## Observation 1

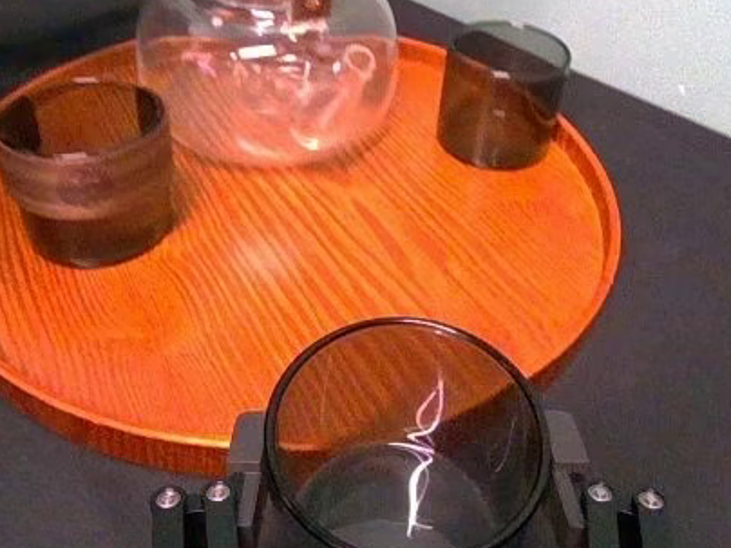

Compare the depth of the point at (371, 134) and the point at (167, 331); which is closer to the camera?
The point at (167, 331)
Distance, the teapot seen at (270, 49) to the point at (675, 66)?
27.6 cm
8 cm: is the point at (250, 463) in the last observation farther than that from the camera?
Yep
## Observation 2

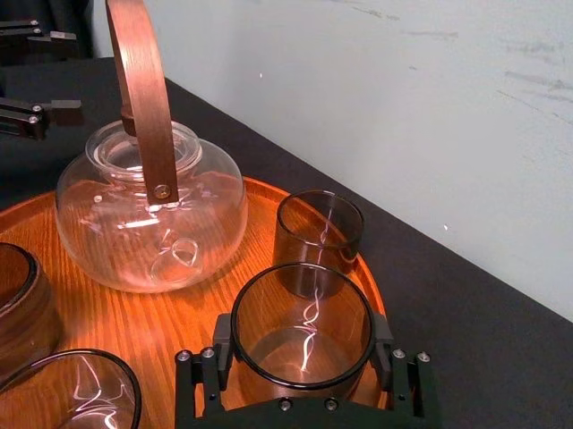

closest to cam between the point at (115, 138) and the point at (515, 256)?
The point at (115, 138)
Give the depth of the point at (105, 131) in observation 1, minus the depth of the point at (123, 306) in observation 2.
8.1 cm
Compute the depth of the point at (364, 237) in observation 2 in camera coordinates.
34.6 cm
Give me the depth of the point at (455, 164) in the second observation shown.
31.8 cm
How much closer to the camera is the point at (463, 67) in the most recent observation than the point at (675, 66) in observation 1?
16.7 cm
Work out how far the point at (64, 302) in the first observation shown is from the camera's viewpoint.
29.6 cm
